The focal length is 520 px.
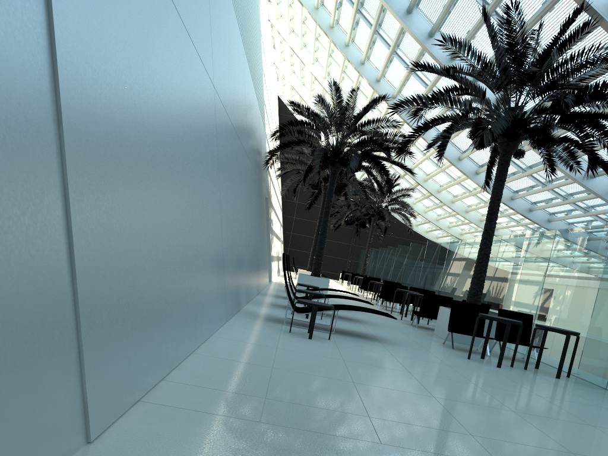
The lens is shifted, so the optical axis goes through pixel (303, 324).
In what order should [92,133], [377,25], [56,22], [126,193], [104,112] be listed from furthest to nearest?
1. [377,25]
2. [126,193]
3. [104,112]
4. [92,133]
5. [56,22]

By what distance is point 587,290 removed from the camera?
9.05 m

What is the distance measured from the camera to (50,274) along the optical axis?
227cm

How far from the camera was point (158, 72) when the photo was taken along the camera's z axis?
419 cm

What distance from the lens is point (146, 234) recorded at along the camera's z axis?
3696mm

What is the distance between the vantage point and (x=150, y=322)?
3707 millimetres

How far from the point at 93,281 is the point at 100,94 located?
1081 mm

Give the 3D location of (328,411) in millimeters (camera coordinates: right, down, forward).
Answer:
(189, 669, 3962)

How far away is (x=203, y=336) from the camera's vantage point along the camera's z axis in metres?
5.74

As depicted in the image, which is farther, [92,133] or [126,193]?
[126,193]

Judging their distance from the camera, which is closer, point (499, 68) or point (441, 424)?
point (441, 424)

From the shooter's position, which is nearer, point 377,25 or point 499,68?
point 499,68

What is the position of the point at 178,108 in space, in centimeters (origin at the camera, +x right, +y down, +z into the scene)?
(-118, -203, 487)

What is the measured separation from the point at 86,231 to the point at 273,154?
1410cm

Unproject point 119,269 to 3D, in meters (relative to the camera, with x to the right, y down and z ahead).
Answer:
(-1.11, -0.33, 3.09)

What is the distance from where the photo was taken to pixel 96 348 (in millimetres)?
2710

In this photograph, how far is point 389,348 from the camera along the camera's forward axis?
8016 mm

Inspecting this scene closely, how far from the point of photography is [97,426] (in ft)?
8.82

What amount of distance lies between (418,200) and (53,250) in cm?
3265

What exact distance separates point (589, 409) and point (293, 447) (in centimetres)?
456

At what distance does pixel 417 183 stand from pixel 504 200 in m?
8.11

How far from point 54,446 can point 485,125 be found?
911 centimetres

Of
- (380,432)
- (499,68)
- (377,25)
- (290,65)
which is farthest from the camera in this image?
(290,65)
